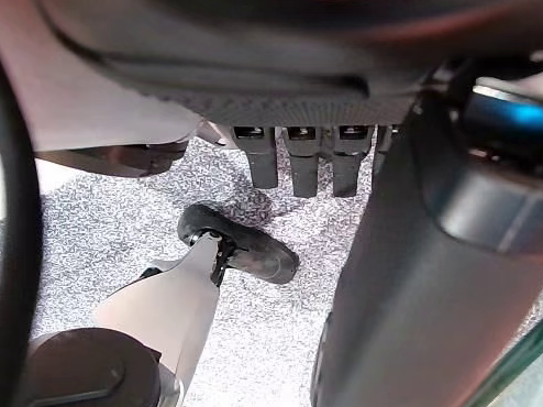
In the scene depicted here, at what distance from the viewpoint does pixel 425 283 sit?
0.047 m

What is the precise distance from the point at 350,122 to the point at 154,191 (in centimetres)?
54.0

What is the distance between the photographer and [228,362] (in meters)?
0.648

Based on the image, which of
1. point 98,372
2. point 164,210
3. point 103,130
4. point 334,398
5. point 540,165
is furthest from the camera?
point 164,210

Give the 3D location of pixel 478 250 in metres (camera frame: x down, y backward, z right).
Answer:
(0.006, -0.041, 0.027)

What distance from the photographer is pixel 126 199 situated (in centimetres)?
58.8

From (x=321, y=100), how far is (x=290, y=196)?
0.480 metres

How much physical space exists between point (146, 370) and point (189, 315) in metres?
0.090

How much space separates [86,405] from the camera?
0.198m

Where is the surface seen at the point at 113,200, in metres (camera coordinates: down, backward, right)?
(-0.004, -0.591, -0.255)

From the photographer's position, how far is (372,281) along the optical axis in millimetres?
56

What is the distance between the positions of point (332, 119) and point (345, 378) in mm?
57

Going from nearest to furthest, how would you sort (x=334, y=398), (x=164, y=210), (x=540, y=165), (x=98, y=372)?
1. (x=540, y=165)
2. (x=334, y=398)
3. (x=98, y=372)
4. (x=164, y=210)

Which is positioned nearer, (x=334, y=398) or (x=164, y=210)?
(x=334, y=398)

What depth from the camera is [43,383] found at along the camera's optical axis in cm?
19.8

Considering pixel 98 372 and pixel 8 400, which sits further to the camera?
pixel 98 372

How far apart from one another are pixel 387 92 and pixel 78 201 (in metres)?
0.637

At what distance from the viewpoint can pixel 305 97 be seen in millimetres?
64

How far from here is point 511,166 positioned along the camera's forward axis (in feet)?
0.126

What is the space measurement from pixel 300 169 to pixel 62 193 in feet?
1.850

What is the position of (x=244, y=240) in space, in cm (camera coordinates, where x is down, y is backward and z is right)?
(5.8, -53.1, -4.0)

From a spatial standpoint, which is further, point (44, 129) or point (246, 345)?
point (246, 345)

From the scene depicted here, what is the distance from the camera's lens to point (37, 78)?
7.1cm
